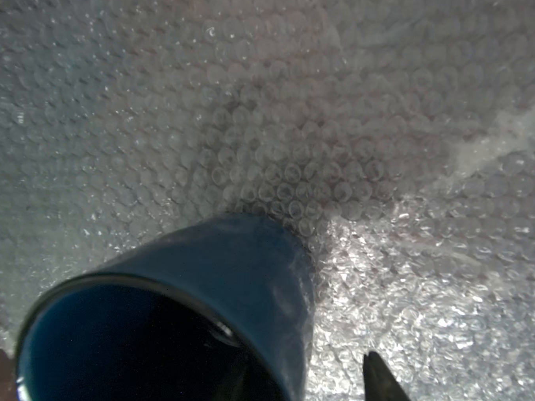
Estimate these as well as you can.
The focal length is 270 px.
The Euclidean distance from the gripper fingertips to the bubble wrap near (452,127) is 4.6 inches.
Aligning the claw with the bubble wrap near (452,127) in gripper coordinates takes 2.7 inches right and 2.6 inches up.
